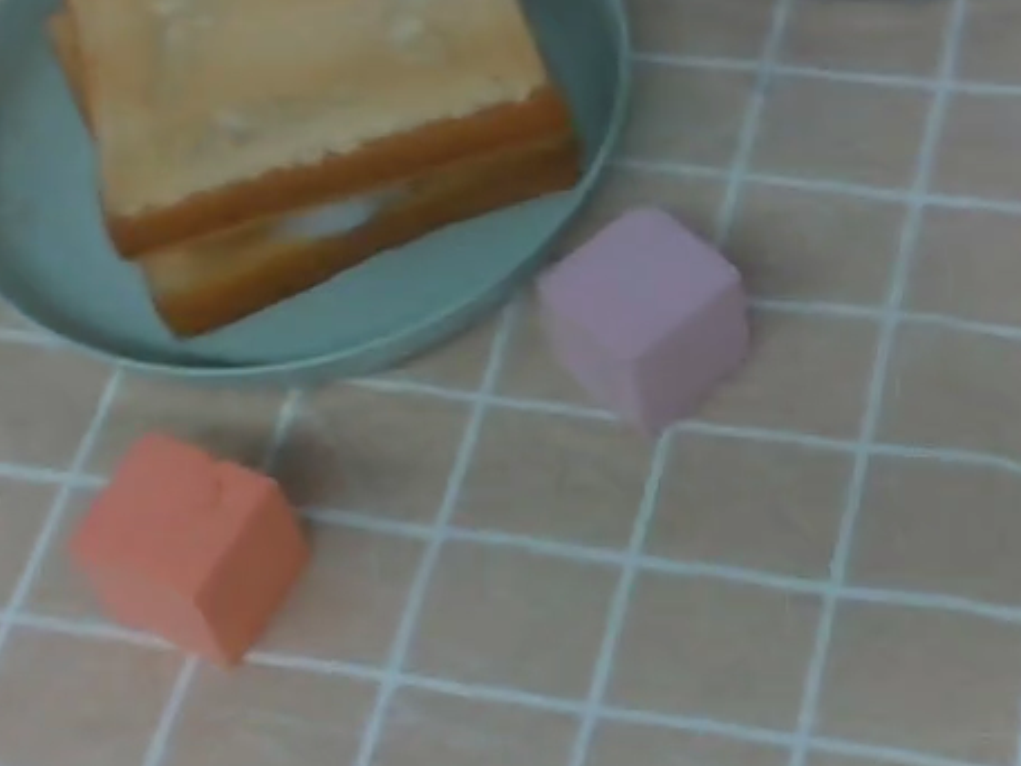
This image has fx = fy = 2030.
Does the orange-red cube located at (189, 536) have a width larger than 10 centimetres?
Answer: No
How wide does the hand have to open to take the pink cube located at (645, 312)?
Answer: Around 4.7 centimetres
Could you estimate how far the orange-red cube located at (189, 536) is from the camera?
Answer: Around 45.9 centimetres
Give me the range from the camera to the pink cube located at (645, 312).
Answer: Around 47.4 centimetres
